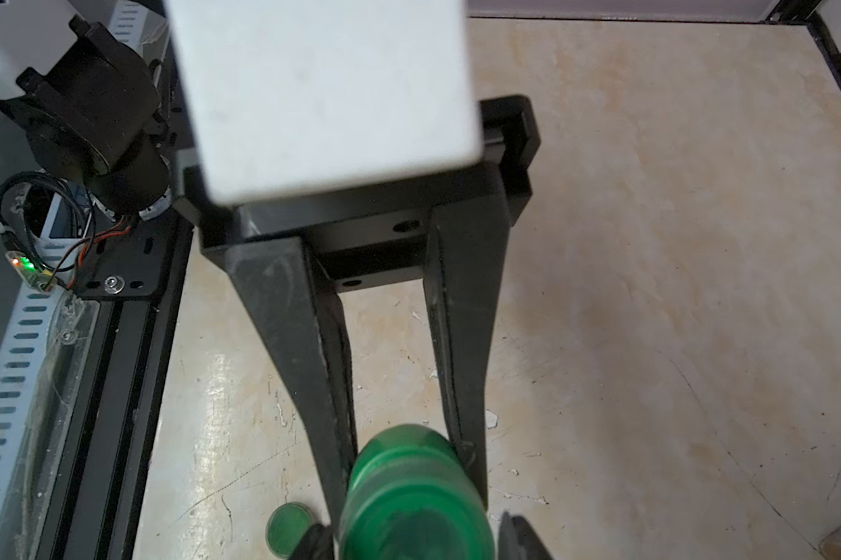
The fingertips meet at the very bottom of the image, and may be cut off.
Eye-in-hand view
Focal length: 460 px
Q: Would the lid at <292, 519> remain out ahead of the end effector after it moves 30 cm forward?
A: No.
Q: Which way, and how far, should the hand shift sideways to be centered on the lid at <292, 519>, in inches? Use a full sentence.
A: To be in line with the lid at <292, 519>, the fingertips should slide 3.5 in left.
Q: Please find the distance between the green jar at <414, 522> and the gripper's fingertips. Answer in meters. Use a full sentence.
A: Distance from the claw tips to the green jar at <414, 522> is estimated at 0.005 m.
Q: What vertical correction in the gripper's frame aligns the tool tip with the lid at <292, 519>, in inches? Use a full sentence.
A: In the tool frame, the vertical correction needed to align with the lid at <292, 519> is 7.7 in down.
